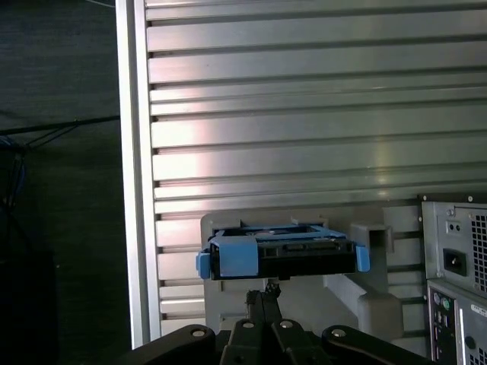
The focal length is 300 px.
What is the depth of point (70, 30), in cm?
121.4
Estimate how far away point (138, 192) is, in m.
0.36
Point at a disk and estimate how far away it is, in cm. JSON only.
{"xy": [281, 256], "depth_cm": 20.8}
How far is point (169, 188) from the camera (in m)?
0.36
